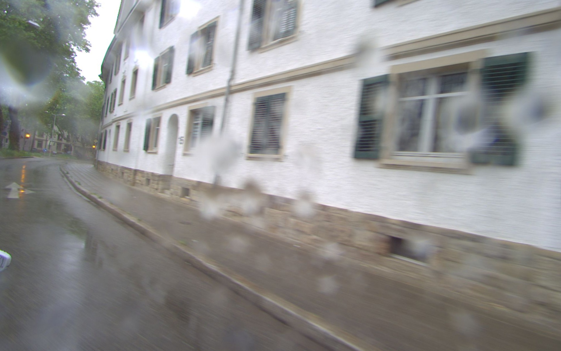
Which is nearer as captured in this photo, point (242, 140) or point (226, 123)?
point (242, 140)

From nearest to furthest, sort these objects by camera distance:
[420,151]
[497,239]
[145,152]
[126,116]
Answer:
[497,239]
[420,151]
[145,152]
[126,116]

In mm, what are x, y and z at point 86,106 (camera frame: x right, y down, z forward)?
(-44561, -16929, 65590)

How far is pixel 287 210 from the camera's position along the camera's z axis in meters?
6.82

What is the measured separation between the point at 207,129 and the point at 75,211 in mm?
4353

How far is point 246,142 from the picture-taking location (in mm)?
8250

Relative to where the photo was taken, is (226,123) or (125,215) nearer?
(125,215)

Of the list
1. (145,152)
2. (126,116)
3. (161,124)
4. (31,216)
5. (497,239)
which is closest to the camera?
(497,239)

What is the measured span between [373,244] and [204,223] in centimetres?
430

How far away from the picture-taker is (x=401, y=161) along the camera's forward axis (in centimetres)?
514

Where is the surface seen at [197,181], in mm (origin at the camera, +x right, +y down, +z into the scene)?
(-2914, -55, 9972)

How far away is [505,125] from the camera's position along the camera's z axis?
13.3 feet

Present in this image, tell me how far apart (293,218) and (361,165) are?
1972 mm

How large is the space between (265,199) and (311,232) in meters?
1.67

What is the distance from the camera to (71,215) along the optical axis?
23.9 ft

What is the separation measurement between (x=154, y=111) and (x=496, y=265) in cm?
1407

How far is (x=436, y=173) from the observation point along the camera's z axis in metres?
4.71

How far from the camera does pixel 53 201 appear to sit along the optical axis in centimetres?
912

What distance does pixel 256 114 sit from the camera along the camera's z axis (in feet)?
26.3

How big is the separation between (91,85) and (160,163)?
83.4 m

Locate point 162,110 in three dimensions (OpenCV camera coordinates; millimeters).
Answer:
(-5410, -3179, 13098)

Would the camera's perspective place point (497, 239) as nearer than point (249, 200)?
Yes

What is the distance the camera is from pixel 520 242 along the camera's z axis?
391 cm
